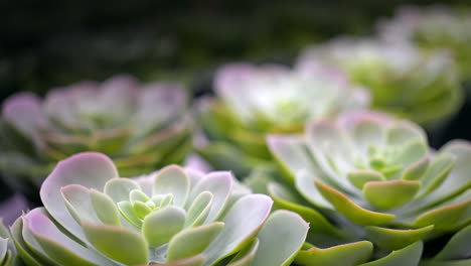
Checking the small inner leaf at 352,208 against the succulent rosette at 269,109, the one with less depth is the small inner leaf.
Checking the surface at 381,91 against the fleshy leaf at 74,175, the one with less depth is the fleshy leaf at 74,175.
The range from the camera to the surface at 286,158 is 47.2 centimeters.
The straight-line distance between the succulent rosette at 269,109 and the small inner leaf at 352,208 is 20.2 centimeters.
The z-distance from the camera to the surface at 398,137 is 48.5 centimeters.
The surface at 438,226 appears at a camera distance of 41.4 centimeters.
